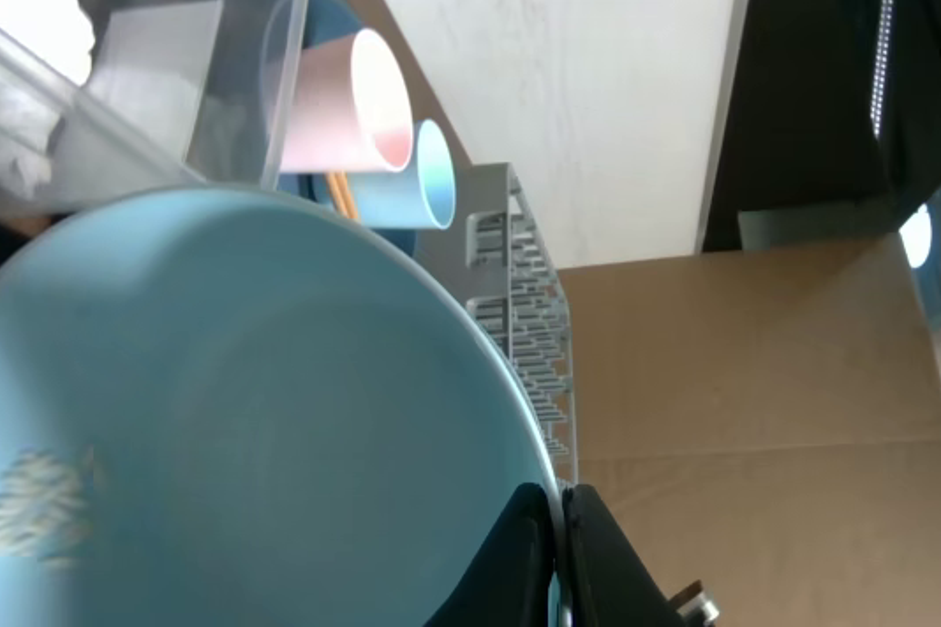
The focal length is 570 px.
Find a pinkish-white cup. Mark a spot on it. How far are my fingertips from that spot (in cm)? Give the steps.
Where the fingertips would meet: pixel (542, 512), depth: about 9.5 cm
Pinkish-white cup: pixel (351, 131), depth: about 29.7 cm
Ahead = object depth - fingertip depth = 29.7 - 9.5 = 20.2 cm
Right of the fingertips: about -10.2 cm
Down from the fingertips: about -12.7 cm
Straight-line distance = sqrt(ahead^2 + right^2 + down^2) = sqrt(20.2^2 + (-10.2)^2 + (-12.7)^2) = 25.9 cm
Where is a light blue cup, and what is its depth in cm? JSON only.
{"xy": [406, 201], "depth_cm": 38.0}
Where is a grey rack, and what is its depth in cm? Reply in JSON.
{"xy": [487, 259], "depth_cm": 58.3}
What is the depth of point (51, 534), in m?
0.119
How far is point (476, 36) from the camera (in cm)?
62.3
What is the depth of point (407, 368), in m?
0.126
